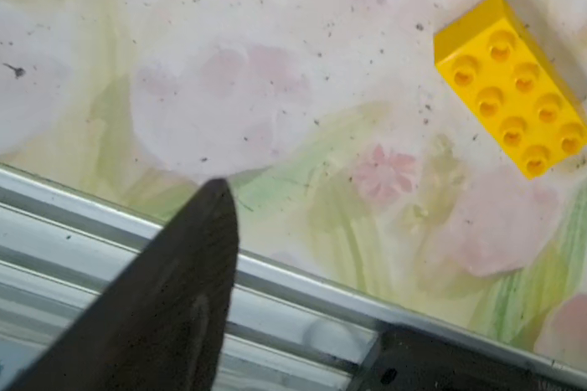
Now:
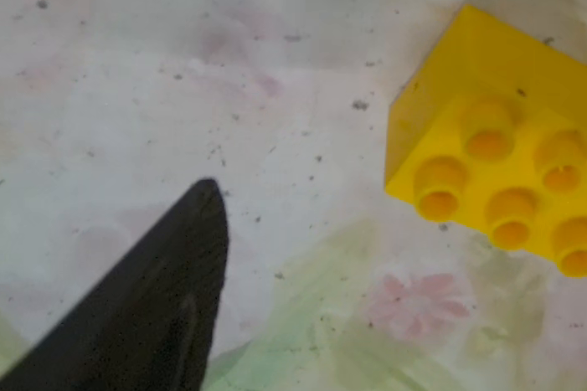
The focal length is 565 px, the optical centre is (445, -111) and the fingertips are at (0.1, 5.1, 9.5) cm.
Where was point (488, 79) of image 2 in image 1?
[507, 23]
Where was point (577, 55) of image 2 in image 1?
[537, 39]
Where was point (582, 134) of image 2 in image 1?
[538, 68]
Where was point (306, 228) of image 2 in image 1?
[350, 94]
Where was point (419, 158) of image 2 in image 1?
[460, 53]
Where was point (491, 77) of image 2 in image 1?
[508, 23]
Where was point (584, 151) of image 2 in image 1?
[537, 76]
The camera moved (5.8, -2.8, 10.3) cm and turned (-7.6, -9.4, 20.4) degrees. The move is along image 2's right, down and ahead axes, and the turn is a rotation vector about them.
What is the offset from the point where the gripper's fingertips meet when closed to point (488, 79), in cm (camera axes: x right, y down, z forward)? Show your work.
Match in image 1: (507, 23)
Lens distortion: small
With the camera's turn undone = (507, 23) rotated by (7.6, 9.4, -20.4) degrees = (630, -96)
Parallax in y = -96 - 79 = -175 px
Pixels from centre = -96 - (-111) = 15 px
Depth = (focal length * move down - pixels from centre * move ahead) / parallax = (565 * (-2.8) - 15 * 10.3) / (-175) = (-1582 - 154.5) / (-175) = -1736.5 / (-175) = 9.9 cm
Right of the camera: about 0.7 cm
Down from the camera: about 3.1 cm
Offset = (right, down, depth) - fingertips = (0.7, 3.1, 9.9) - (0.1, 5.1, 9.5) = (0.6, -2.0, 0.4) cm
Between the fingers? maybe
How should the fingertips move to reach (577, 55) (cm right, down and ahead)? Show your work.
Match in image 1: (537, 39)
Lens distortion: small
With the camera's turn undone = (537, 39) rotated by (7.6, 9.4, -20.4) degrees = (666, -91)
Parallax in y = -91 - 55 = -146 px
Pixels from centre = -91 - (-111) = 20 px
Depth = (focal length * move down - pixels from centre * move ahead) / parallax = (565 * (-2.8) - 20 * 10.3) / (-146) = (-1582 - 206) / (-146) = -1788 / (-146) = 12.2 cm
Right of the camera: about 2.9 cm
Down from the camera: about 3.4 cm
Offset = (right, down, depth) - fingertips = (2.9, 3.4, 12.2) - (0.1, 5.1, 9.5) = (2.8, -1.7, 2.7) cm
Between the fingers? no
